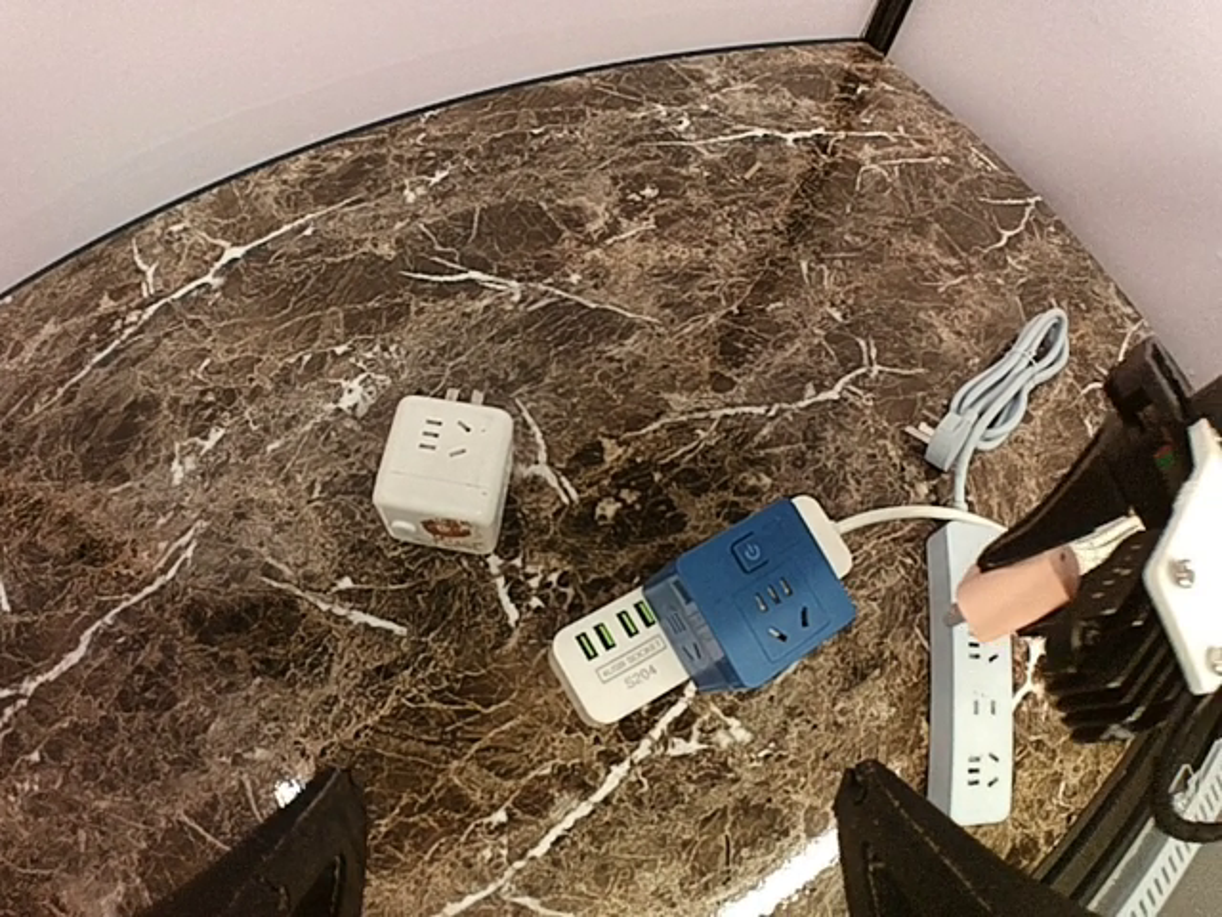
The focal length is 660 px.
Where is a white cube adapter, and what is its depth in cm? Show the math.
Location: (447, 459)
Edges: (430, 544), (458, 400)
Size in pixels = sqrt((458 - 430)^2 + (544 - 400)^2) = 147 px
Real size ≈ 7.1 cm
Depth = focal length * real size / size in pixels = 660 * 7.1 / 147 = 31.9 cm
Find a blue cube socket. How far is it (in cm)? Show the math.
Location: (753, 597)
Edges: (714, 538), (787, 667)
Size in pixels = sqrt((787 - 714)^2 + (667 - 538)^2) = 148 px
Real size ≈ 5.8 cm
Depth = focal length * real size / size in pixels = 660 * 5.8 / 148 = 25.9 cm
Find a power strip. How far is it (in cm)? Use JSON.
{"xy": [969, 669], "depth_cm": 30.4}
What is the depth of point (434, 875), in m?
0.260
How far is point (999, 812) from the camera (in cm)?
27.0
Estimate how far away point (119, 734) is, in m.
0.262
